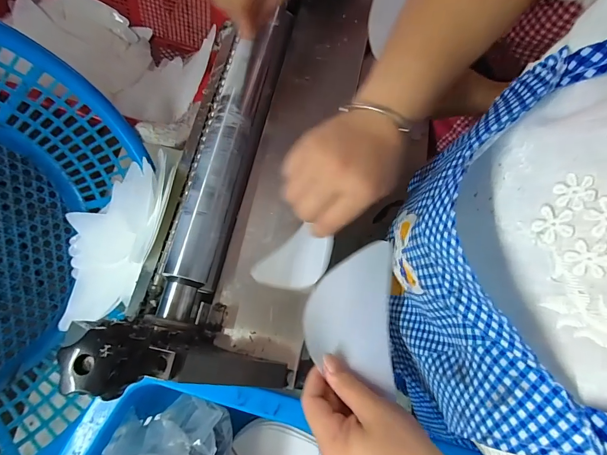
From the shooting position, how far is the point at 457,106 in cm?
38.6

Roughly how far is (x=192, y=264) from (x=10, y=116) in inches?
15.32

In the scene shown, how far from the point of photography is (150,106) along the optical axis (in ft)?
1.957

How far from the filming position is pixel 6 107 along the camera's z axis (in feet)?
1.487

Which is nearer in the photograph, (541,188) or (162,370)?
(541,188)

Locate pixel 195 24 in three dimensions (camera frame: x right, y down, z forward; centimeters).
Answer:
(-20.4, -38.4, 62.6)

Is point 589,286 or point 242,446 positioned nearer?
point 589,286

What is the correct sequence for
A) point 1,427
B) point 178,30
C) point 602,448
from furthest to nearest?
1. point 178,30
2. point 1,427
3. point 602,448

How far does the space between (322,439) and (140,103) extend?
0.598 meters

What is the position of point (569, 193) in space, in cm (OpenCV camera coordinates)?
(12.9, -1.7, 16.7)

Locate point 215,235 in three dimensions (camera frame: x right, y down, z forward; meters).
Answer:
(-0.087, 0.007, 0.335)

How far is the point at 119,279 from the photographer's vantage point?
1.694ft

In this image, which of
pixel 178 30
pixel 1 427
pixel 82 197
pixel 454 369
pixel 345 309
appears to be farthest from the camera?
pixel 178 30

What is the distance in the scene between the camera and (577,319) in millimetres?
163

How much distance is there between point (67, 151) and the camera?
503 millimetres

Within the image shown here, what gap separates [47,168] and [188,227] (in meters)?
0.346

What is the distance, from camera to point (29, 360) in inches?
19.21

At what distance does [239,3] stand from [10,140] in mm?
401

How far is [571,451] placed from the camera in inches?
6.22

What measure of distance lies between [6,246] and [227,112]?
1.257 ft

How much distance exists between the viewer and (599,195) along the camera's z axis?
157 mm

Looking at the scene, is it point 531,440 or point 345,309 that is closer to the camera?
point 531,440

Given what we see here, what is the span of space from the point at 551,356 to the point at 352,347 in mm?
156
